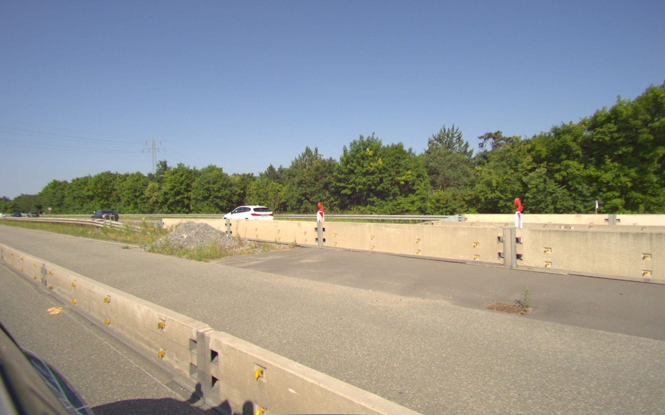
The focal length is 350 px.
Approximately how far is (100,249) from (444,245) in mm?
13623

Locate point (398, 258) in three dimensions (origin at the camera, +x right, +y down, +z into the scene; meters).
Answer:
(1.89, 1.35, 9.17)

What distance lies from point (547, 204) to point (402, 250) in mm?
20827

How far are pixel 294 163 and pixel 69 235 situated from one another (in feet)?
148

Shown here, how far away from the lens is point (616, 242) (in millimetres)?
6184

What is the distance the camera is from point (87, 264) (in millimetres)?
9835

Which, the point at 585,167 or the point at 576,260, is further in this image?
the point at 585,167

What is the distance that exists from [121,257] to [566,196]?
2681 centimetres

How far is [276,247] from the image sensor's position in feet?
40.2

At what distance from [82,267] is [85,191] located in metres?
86.0

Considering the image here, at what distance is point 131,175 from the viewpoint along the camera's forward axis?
65761 mm

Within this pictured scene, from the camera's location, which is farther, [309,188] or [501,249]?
[309,188]

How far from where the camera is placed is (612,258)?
6.24 m

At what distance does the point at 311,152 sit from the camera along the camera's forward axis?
6059 cm

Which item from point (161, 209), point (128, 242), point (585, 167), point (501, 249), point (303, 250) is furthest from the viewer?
point (161, 209)

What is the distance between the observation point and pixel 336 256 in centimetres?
958

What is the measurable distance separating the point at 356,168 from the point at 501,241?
87.3 ft

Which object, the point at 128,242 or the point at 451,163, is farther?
the point at 451,163

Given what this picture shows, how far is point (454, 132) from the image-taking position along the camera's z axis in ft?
155

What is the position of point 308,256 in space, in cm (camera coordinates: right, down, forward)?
(-55, 140, 995)

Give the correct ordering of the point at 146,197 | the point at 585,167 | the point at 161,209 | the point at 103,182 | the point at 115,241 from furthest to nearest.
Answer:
the point at 103,182 > the point at 146,197 > the point at 161,209 > the point at 585,167 > the point at 115,241

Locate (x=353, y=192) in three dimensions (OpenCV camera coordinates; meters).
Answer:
(2.84, -1.45, 36.95)

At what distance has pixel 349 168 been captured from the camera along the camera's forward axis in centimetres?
3271
